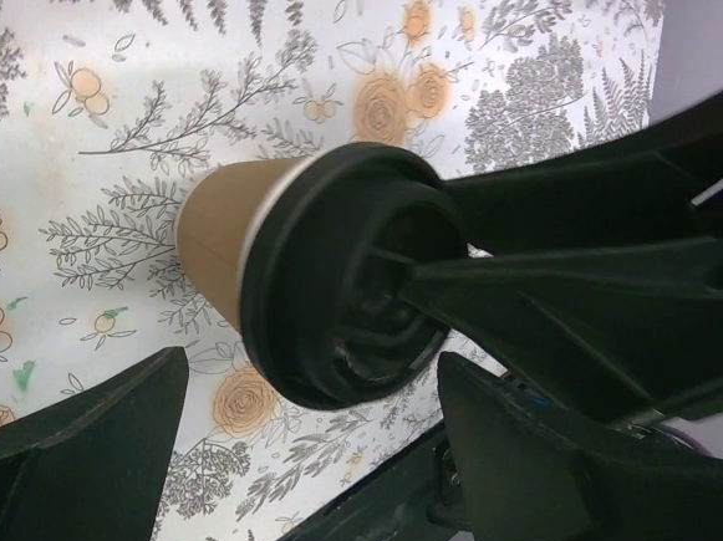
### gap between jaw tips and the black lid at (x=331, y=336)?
24mm

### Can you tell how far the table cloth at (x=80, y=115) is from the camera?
181mm

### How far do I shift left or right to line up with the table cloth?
left 87mm

